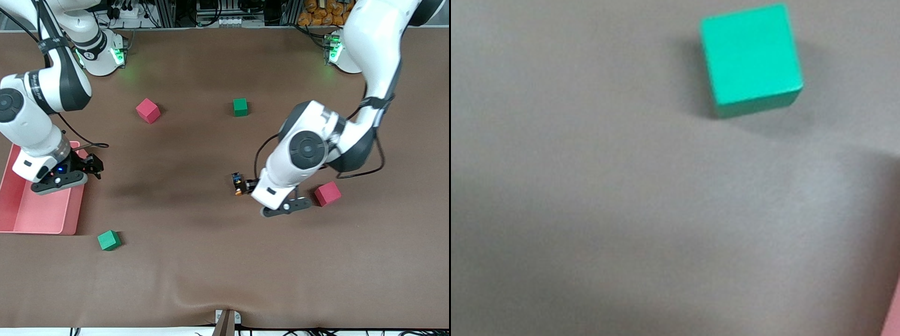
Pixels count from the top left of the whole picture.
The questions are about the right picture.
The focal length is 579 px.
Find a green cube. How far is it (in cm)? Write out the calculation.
Pixel: (753, 59)
Edges: (706, 69), (797, 52)
Size in pixels = √((797 − 706)² + (69 − 52)²) = 93 px
Actual size ≈ 5.1 cm
Depth = focal length × actual size / size in pixels = 579 × 5.1 / 93 = 31.8 cm
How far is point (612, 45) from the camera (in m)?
0.361
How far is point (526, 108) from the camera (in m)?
0.359
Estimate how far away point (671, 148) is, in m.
0.363
